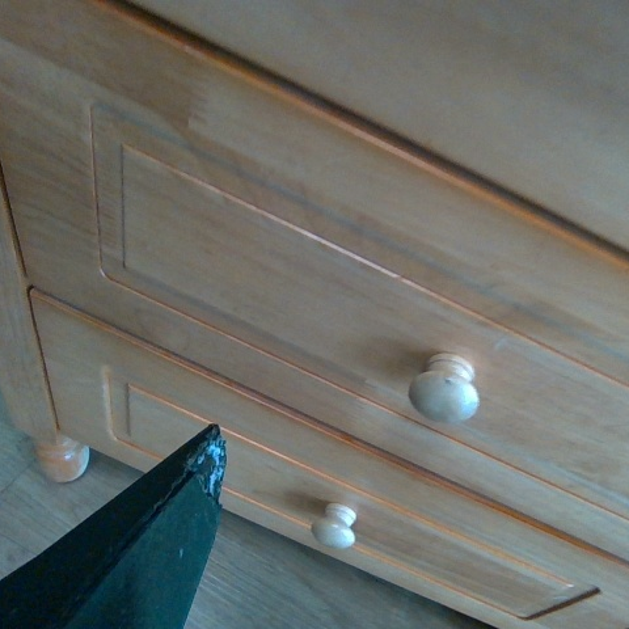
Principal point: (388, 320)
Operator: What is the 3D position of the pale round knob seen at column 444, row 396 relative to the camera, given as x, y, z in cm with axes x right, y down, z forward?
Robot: [1.9, 2.6, 17.8]
